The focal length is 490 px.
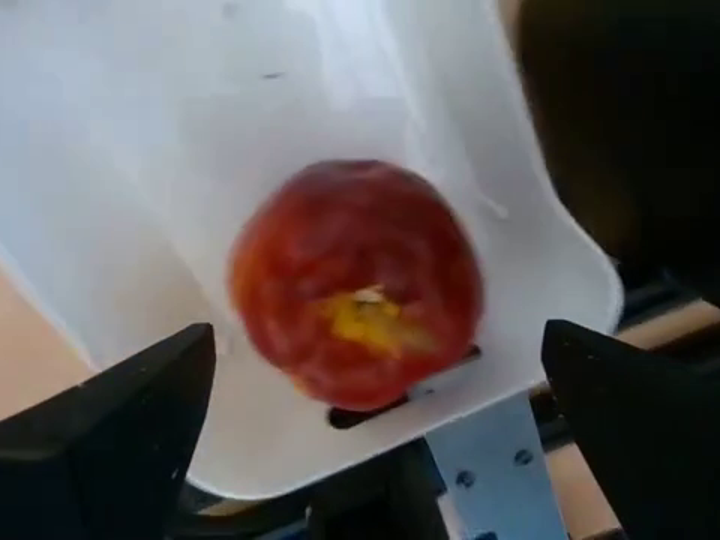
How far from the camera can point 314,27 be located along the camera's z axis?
0.173 m

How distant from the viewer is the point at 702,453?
6.9 cm

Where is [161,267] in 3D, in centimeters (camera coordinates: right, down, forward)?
(-8.3, -0.1, 19.7)

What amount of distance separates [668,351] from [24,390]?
1.000 feet

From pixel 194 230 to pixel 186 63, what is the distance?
6.2 centimetres

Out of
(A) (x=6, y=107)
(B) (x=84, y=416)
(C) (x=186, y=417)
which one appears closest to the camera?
(B) (x=84, y=416)

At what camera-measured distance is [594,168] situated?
194 mm

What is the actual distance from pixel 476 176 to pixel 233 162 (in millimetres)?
96

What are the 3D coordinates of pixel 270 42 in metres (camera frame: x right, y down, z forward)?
(-0.032, -0.082, 0.173)

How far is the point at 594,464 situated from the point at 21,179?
20.5cm

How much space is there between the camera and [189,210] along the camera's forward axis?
0.623 feet

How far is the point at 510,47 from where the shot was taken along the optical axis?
0.182 meters

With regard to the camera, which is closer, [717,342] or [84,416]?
[84,416]

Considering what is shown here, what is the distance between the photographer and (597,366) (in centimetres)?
8.9

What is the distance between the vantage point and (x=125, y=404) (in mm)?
69

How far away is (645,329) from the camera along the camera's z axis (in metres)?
0.240

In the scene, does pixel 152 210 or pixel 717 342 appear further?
pixel 717 342

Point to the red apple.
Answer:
(354, 282)
